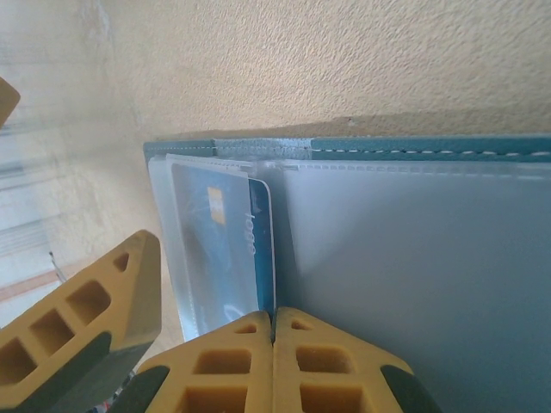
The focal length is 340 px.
- what depth is the blue credit card near column 219, row 249 at
Answer in inches.
- 4.3 inches
- Given the spot at pixel column 462, row 361 and the spot at pixel column 247, row 167, return the one farther from the camera.
- The spot at pixel column 247, row 167
- For this image, determine the depth of the spot at pixel column 203, row 261. Answer in inches.
- 4.8 inches
